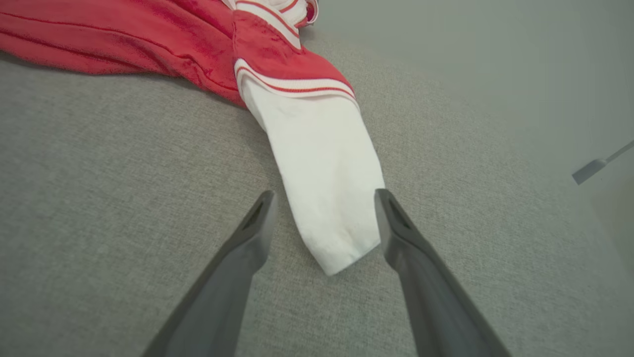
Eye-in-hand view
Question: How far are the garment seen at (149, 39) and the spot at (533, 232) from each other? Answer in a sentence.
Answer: The Euclidean distance from the garment seen at (149, 39) to the spot at (533, 232) measures 0.337 m.

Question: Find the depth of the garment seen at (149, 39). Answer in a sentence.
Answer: In camera coordinates, the garment seen at (149, 39) has a depth of 0.170 m.

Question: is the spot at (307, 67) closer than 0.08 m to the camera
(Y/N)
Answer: N

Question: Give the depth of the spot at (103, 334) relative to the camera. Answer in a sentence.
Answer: In this image, the depth of the spot at (103, 334) is roughly 0.102 m.

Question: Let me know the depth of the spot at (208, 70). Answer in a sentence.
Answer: The camera sees the spot at (208, 70) at a depth of 0.181 m.

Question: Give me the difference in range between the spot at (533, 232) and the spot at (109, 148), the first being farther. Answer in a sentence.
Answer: In this image, the spot at (533, 232) is behind the spot at (109, 148) by roughly 0.054 m.

